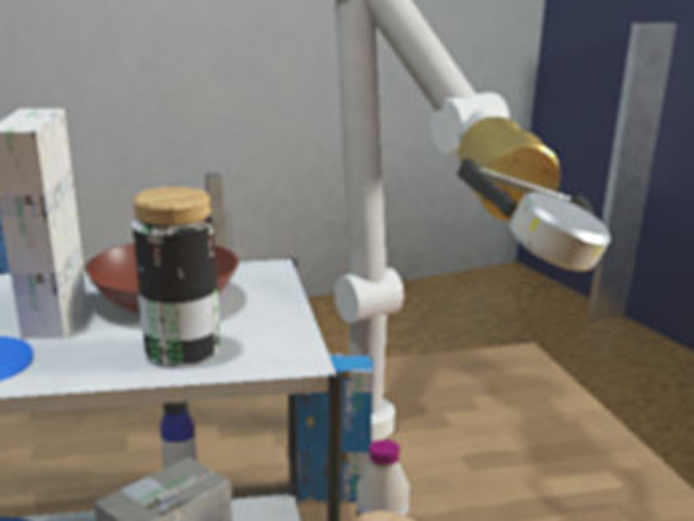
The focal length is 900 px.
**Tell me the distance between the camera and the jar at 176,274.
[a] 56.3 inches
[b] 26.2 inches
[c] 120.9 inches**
b

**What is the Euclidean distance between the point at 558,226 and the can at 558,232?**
0.2 inches

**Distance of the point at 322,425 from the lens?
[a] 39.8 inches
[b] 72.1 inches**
a

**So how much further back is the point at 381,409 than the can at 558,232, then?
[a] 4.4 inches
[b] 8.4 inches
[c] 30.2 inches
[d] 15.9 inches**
d

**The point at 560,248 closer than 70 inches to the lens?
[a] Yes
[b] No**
a

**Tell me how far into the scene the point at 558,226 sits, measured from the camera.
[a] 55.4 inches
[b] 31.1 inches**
b

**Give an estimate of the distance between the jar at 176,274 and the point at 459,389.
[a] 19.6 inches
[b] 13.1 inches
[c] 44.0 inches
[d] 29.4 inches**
d

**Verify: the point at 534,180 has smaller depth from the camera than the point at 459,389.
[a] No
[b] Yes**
b

